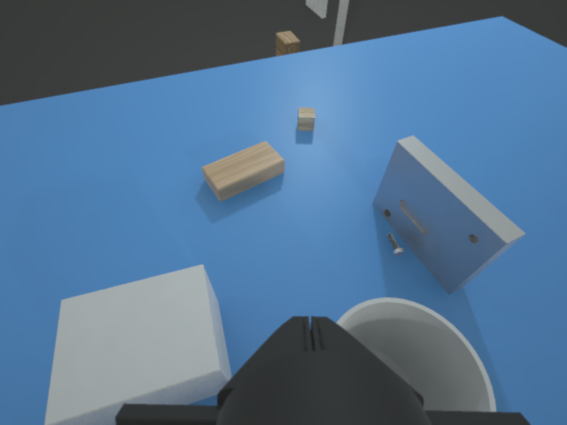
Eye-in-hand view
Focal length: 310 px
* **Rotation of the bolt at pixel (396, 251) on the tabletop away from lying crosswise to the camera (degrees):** 76
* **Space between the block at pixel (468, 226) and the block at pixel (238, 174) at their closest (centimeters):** 12
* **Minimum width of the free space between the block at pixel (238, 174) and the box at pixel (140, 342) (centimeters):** 13
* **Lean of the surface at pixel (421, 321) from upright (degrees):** 2
